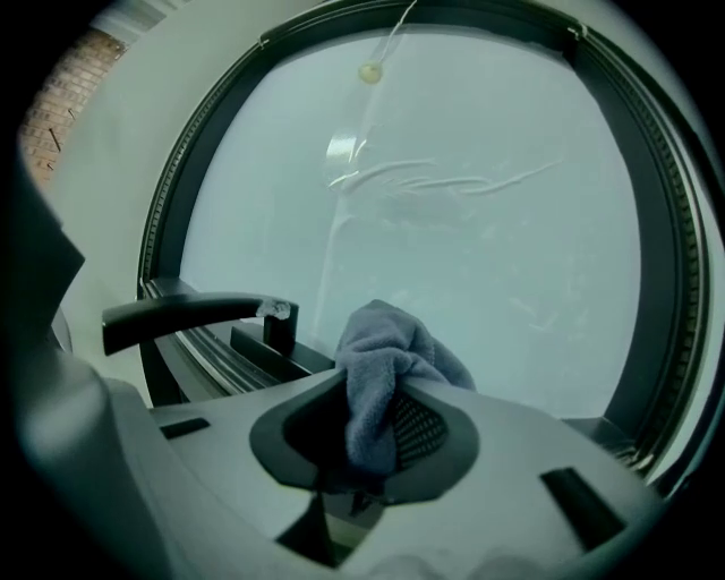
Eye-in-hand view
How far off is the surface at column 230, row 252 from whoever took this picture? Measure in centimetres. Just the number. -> 21.2
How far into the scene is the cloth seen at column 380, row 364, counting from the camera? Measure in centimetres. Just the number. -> 9.0
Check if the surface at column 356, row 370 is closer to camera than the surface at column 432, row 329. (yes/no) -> yes
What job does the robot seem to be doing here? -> Wiping a window
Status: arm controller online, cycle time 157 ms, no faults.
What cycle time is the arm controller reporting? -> 157 ms
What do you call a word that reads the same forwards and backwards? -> A palindrome
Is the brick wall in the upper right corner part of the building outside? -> The brick wall is in the upper left corner, not the upper right.
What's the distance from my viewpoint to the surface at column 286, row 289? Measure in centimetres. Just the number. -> 17.9
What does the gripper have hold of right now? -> A bluish-grey cloth
